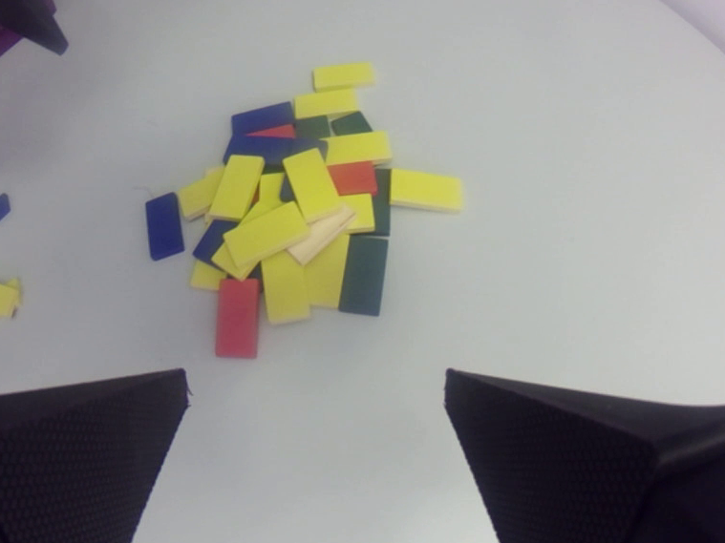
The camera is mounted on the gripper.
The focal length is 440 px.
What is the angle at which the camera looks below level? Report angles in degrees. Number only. 68
